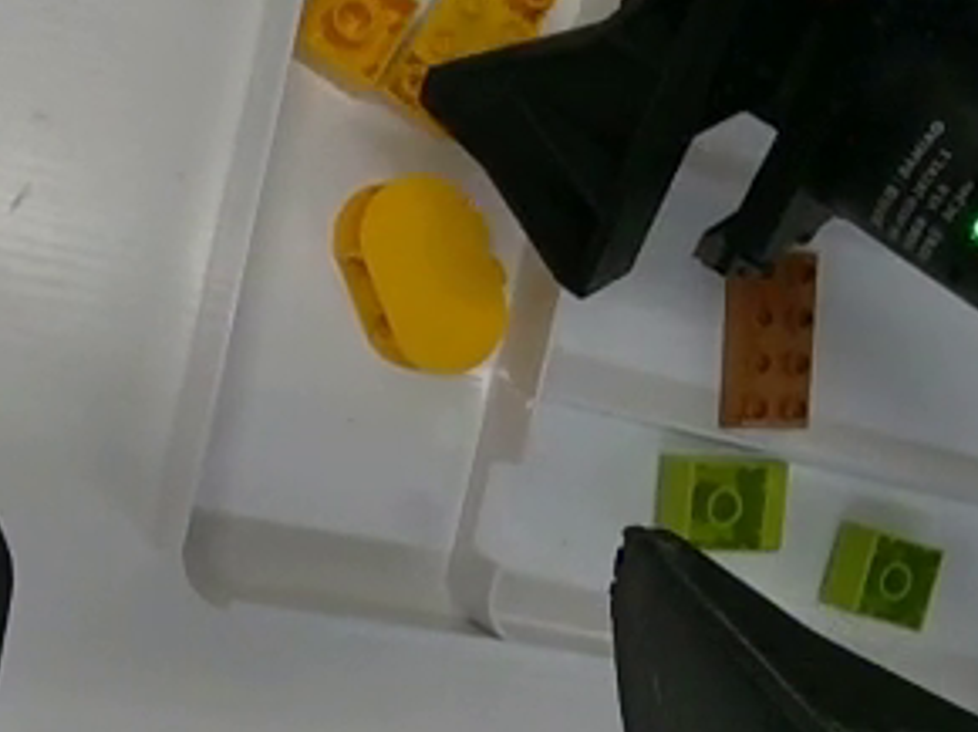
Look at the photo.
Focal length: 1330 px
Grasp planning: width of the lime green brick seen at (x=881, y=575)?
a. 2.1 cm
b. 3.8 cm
b
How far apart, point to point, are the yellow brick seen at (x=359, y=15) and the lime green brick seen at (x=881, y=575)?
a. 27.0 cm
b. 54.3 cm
a
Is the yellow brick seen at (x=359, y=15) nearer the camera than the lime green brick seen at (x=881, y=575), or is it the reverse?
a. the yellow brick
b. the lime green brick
a
